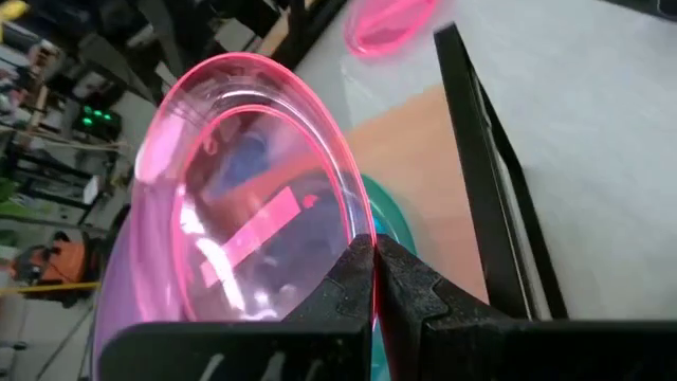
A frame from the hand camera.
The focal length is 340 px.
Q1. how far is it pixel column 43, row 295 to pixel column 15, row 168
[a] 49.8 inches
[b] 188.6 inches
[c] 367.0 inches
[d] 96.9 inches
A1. a

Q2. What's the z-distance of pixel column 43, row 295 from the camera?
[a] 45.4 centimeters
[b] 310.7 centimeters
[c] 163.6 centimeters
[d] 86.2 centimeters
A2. b

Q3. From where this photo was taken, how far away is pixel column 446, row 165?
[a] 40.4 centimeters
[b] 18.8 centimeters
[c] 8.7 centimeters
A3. b

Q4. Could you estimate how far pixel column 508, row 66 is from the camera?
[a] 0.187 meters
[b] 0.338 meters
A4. b

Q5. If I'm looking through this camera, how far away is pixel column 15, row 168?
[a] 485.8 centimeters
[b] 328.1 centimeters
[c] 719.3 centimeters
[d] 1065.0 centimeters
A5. b

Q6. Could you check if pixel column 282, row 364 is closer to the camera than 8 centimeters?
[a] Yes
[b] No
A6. a

